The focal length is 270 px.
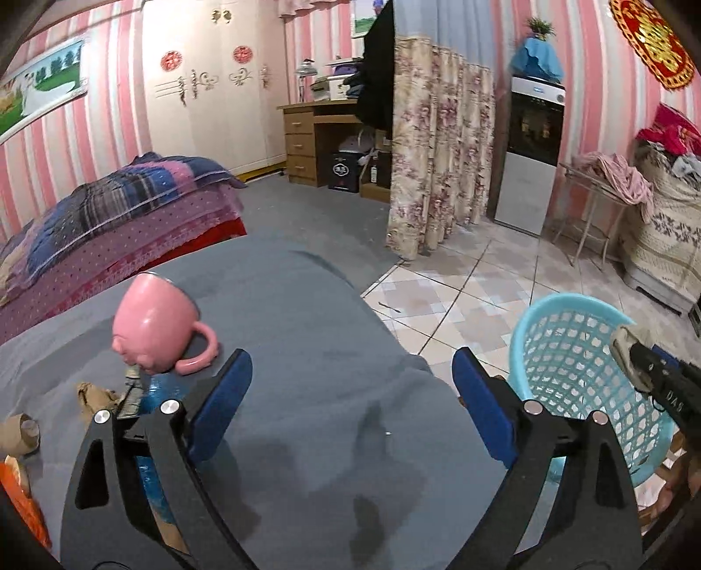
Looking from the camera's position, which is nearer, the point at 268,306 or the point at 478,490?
the point at 478,490

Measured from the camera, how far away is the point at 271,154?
2.65 m

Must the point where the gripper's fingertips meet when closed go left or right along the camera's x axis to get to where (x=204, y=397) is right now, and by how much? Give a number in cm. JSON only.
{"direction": "left", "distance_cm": 4.8}

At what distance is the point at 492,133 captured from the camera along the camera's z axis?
3.881ft

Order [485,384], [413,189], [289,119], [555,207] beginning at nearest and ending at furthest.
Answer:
[485,384], [413,189], [555,207], [289,119]

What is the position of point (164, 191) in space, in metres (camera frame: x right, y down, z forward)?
(-0.735, -0.343, 0.844)

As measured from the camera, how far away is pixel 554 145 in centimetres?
112.9

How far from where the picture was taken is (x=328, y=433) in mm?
162

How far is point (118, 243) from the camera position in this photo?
2.440 feet

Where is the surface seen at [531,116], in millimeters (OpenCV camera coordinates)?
(1084, -970, 1133)

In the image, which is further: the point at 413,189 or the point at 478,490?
the point at 413,189

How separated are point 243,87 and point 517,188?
2570 mm

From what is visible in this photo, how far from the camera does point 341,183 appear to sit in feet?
6.79

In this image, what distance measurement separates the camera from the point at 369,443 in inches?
6.14

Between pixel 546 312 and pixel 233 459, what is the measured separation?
13.48 inches

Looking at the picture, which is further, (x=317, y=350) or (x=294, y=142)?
(x=294, y=142)

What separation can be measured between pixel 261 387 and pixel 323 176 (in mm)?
2204

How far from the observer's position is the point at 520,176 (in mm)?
1349

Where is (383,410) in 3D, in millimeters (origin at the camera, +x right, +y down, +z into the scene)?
(24, 94, 176)

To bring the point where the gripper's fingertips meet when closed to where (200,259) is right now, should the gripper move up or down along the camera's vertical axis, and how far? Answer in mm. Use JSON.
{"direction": "up", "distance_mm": 61}

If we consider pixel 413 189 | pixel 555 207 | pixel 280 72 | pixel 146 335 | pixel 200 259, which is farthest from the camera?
pixel 280 72

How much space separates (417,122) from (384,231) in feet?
2.41

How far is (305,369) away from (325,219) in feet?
4.97

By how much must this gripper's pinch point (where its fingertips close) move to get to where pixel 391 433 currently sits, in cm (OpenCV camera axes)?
(2.8, 7.1, 3.1)

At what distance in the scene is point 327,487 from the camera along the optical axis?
13.1 cm

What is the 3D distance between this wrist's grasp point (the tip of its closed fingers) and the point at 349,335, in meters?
0.11

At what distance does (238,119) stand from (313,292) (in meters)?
2.69
